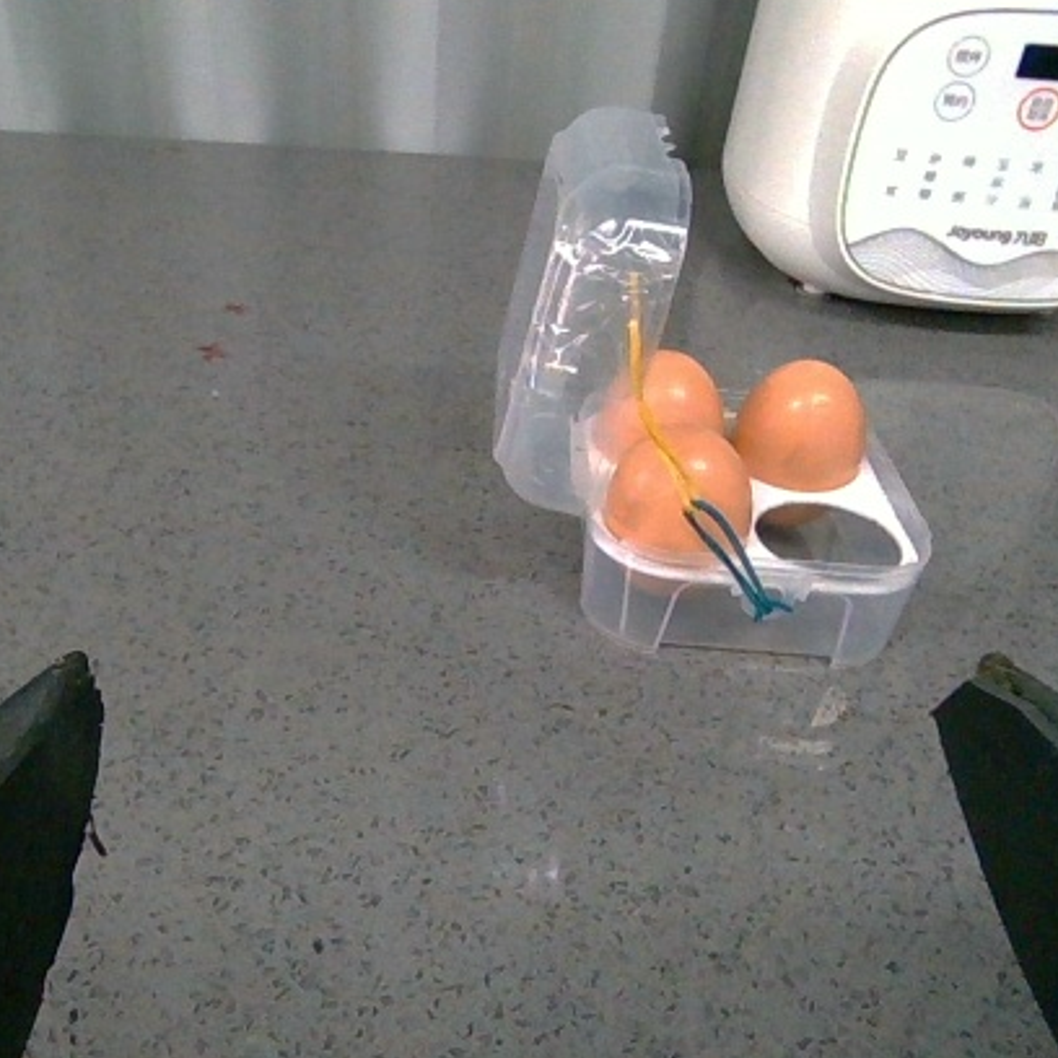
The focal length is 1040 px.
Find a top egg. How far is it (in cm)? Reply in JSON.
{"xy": [802, 421], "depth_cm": 32.6}
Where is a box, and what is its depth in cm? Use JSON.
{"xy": [600, 265], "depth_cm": 25.6}
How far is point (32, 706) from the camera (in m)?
0.089
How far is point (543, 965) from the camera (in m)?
0.223
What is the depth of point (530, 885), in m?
0.240
